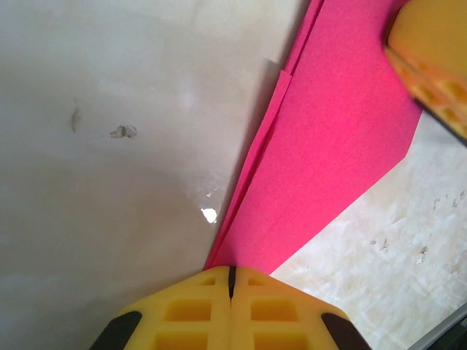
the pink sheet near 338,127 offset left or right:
3.8 cm right
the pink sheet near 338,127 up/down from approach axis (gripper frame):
4.3 cm up
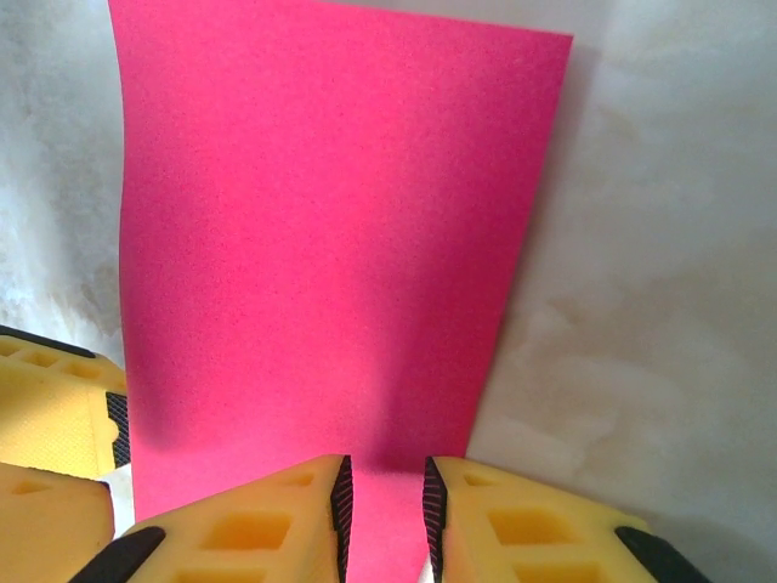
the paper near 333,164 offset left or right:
1.0 cm left
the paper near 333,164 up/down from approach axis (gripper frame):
5.7 cm up
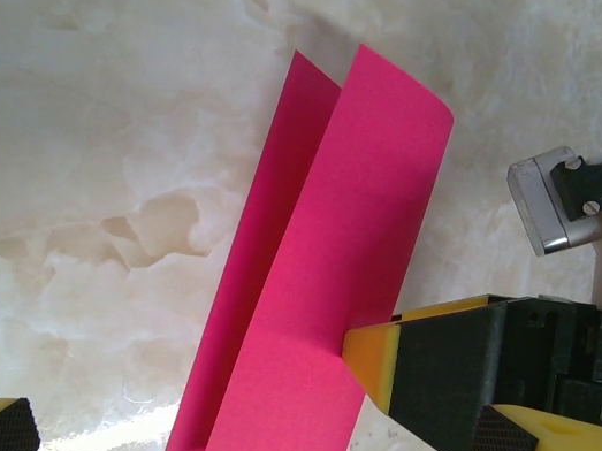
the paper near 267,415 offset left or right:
0.6 cm right
